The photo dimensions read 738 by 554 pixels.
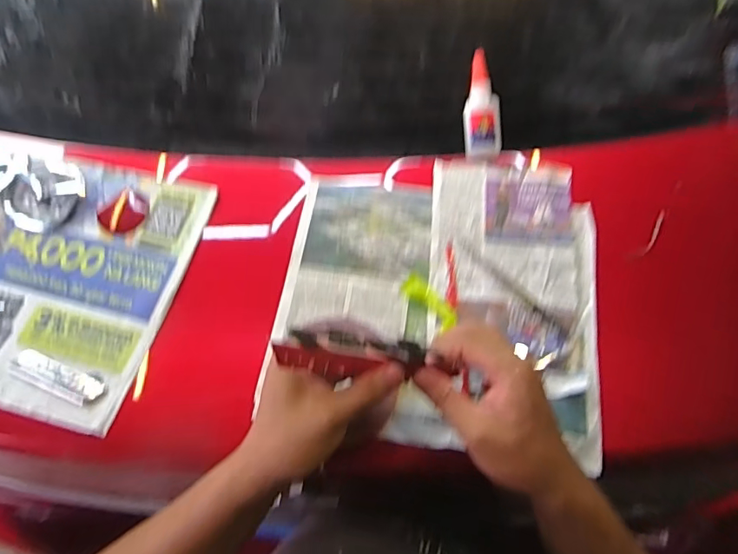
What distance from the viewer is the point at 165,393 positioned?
0.88 meters

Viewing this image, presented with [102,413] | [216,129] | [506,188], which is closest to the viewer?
[102,413]

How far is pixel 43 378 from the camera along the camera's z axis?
0.49 m

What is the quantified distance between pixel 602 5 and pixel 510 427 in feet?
1.75

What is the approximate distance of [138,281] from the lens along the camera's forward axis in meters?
0.53

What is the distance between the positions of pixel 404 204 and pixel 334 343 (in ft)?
0.79

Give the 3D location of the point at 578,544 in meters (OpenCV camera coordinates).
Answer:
(0.153, 0.194, 0.353)

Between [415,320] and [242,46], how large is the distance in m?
0.40

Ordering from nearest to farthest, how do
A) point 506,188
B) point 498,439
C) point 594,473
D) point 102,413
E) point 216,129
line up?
1. point 498,439
2. point 594,473
3. point 102,413
4. point 506,188
5. point 216,129

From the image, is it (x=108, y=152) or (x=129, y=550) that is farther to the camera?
(x=108, y=152)

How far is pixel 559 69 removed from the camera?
58.8 cm

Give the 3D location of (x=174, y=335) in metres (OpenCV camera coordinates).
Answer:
(-0.356, 0.108, 0.889)

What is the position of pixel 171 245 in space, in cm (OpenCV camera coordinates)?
(-22.2, -3.6, 54.4)

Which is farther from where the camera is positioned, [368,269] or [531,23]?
[531,23]

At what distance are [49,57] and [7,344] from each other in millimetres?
377

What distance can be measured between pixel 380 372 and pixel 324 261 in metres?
0.20

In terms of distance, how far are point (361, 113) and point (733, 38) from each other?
0.47m

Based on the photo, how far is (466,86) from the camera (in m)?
0.57

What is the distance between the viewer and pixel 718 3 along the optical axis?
0.60m

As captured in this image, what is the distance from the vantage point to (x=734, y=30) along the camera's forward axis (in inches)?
23.53

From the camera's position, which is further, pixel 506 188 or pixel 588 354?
pixel 506 188

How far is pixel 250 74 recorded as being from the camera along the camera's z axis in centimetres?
59.6

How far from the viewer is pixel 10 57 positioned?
0.65 meters
